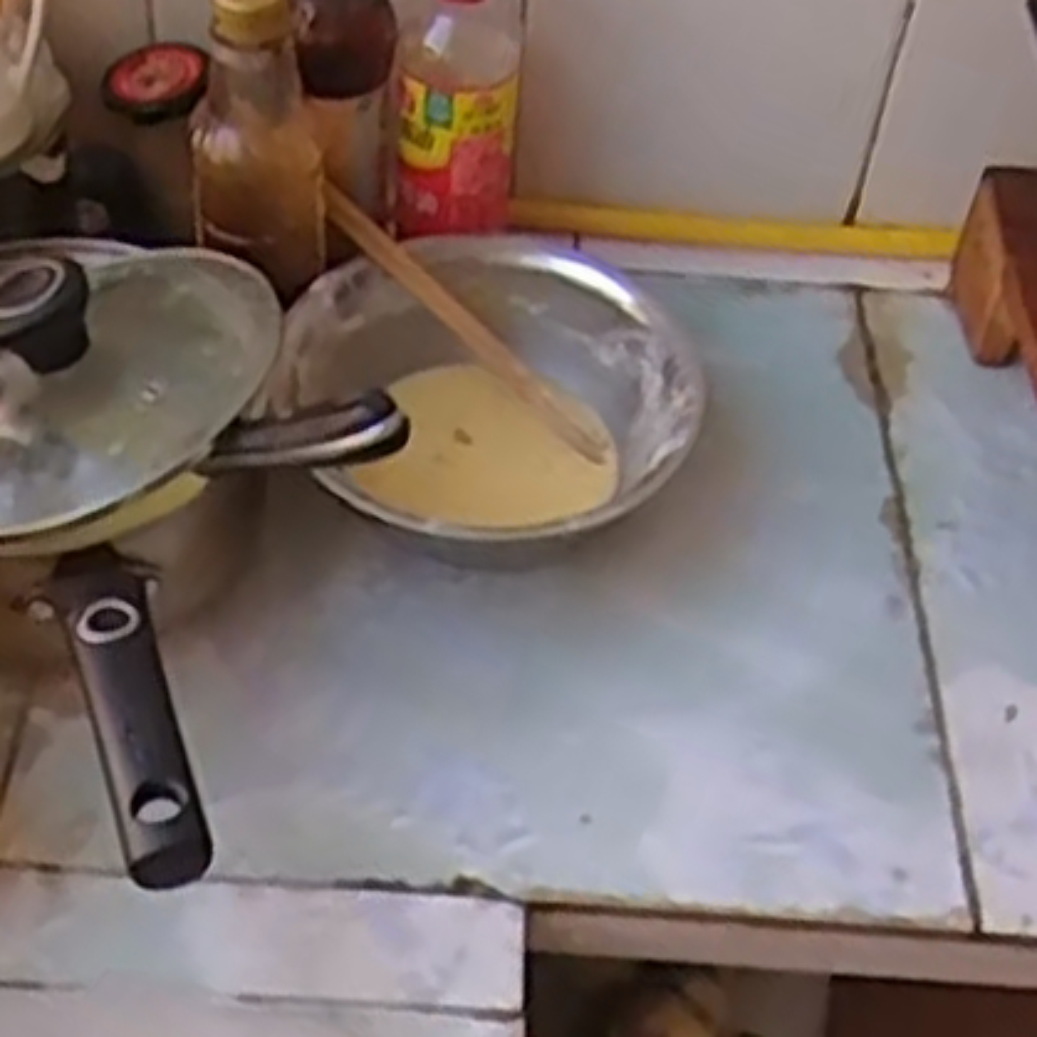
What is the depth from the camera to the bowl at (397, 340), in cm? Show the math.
Edges: (262, 399), (708, 399)
Real size parallel to the image plane ≈ 22.4 cm
Size in pixels = 708 - 262 = 446 px
Focal length ≈ 1640 px
Distance = focal length · real size / size in pixels = 1640 · 22.4 / 446 = 82.4 cm
